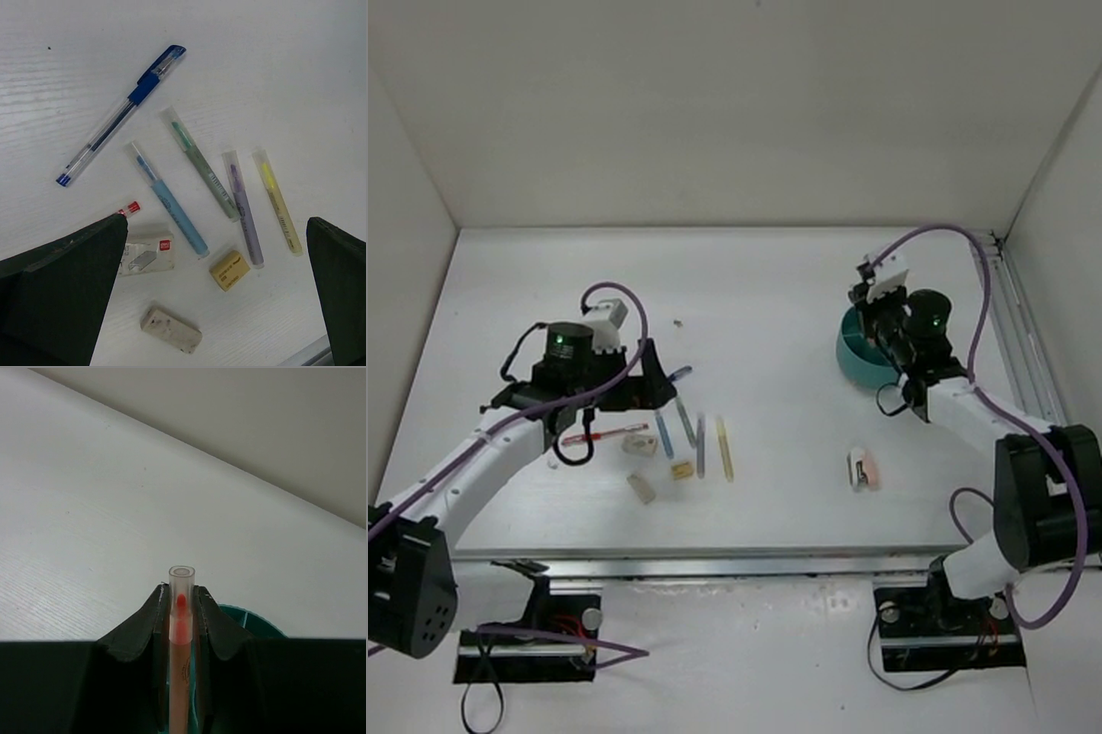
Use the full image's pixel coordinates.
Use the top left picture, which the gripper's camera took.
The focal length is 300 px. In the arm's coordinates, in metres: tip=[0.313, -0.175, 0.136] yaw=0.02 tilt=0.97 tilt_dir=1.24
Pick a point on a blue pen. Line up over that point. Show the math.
Blue pen: pixel (122, 114)
Where the gripper would land: (157, 207)
Offset right in the image ~ -0.031 m
Offset up in the image ~ 0.075 m
Image right, in the arm's axes = (cos(yaw), sin(yaw)) = (cos(0.02), sin(0.02)) = (1.000, 0.020)
Image up, in the arm's axes = (-sin(yaw), cos(yaw)) = (-0.020, 1.000)
Move = offset right * image right + offset up * image up = -0.031 * (1.000, 0.020) + 0.075 * (-0.020, 1.000) = (-0.033, 0.074) m
Target = tip + move = (0.313, -0.175) + (-0.033, 0.074) = (0.280, -0.101) m
Length of the move = sqrt((-0.033)**2 + 0.074**2) = 0.081 m
Already lined up (within 0.02 m)? 0.081 >= 0.02, so no
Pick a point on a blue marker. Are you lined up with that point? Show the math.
Blue marker: pixel (168, 200)
Where the gripper would land: (157, 207)
Offset right in the image ~ 0.007 m
Offset up in the image ~ 0.007 m
Image right, in the arm's axes = (cos(yaw), sin(yaw)) = (cos(0.02), sin(0.02)) = (1.000, 0.020)
Image up, in the arm's axes = (-sin(yaw), cos(yaw)) = (-0.020, 1.000)
Move = offset right * image right + offset up * image up = 0.007 * (1.000, 0.020) + 0.007 * (-0.020, 1.000) = (0.007, 0.007) m
Target = tip + move = (0.313, -0.175) + (0.007, 0.007) = (0.320, -0.168) m
Length of the move = sqrt(0.007**2 + 0.007**2) = 0.010 m
Lined up (within 0.02 m)? 0.010 < 0.02, so yes
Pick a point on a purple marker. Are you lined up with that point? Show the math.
Purple marker: pixel (242, 207)
Where the gripper would land: (157, 207)
Offset right in the image ~ 0.079 m
Offset up in the image ~ -0.002 m
Image right, in the arm's axes = (cos(yaw), sin(yaw)) = (cos(0.02), sin(0.02)) = (1.000, 0.020)
Image up, in the arm's axes = (-sin(yaw), cos(yaw)) = (-0.020, 1.000)
Move = offset right * image right + offset up * image up = 0.079 * (1.000, 0.020) + (-0.002) * (-0.020, 1.000) = (0.079, 0.000) m
Target = tip + move = (0.313, -0.175) + (0.079, 0.000) = (0.392, -0.175) m
Length of the move = sqrt(0.079**2 + 0.000**2) = 0.079 m
Lined up (within 0.02 m)? 0.079 >= 0.02, so no
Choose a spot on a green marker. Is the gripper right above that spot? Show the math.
Green marker: pixel (202, 163)
Where the gripper would land: (157, 207)
Offset right in the image ~ 0.037 m
Offset up in the image ~ 0.038 m
Image right, in the arm's axes = (cos(yaw), sin(yaw)) = (cos(0.02), sin(0.02)) = (1.000, 0.020)
Image up, in the arm's axes = (-sin(yaw), cos(yaw)) = (-0.020, 1.000)
Move = offset right * image right + offset up * image up = 0.037 * (1.000, 0.020) + 0.038 * (-0.020, 1.000) = (0.036, 0.039) m
Target = tip + move = (0.313, -0.175) + (0.036, 0.039) = (0.349, -0.136) m
Length of the move = sqrt(0.036**2 + 0.039**2) = 0.053 m
Lined up (within 0.02 m)? 0.053 >= 0.02, so no
